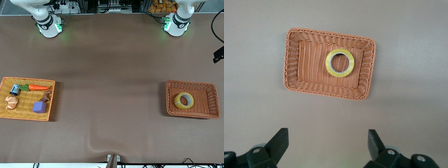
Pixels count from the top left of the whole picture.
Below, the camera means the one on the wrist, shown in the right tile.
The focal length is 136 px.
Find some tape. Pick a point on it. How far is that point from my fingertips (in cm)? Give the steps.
Where the fingertips would meet: pixel (328, 136), depth: about 16.4 cm
Tape: pixel (340, 74), depth: about 56.2 cm
Ahead = object depth - fingertip depth = 56.2 - 16.4 = 39.8 cm
Right of the fingertips: about 2.4 cm
Down from the fingertips: about -10.7 cm
Straight-line distance = sqrt(ahead^2 + right^2 + down^2) = sqrt(39.8^2 + 2.4^2 + (-10.7)^2) = 41.3 cm
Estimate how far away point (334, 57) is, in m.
0.58
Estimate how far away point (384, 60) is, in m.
0.58
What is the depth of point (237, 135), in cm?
65.3
